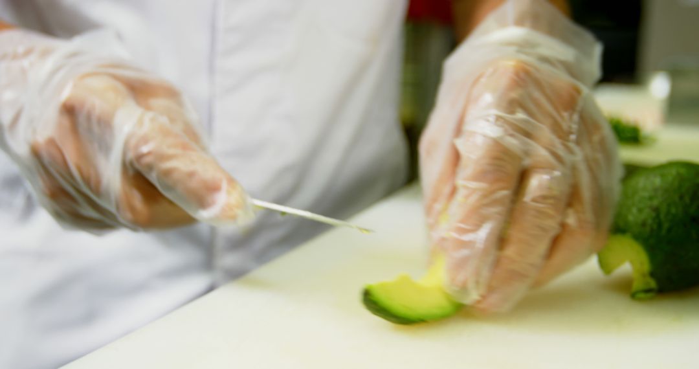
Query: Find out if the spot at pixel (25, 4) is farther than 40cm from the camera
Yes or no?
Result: Yes.
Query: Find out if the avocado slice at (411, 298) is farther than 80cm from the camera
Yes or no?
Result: No.
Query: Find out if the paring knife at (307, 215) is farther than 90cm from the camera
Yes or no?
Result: No.
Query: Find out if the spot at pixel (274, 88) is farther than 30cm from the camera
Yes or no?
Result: Yes.
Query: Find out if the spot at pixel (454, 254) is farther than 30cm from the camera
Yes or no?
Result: Yes.
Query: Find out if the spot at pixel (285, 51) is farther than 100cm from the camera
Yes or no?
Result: No.
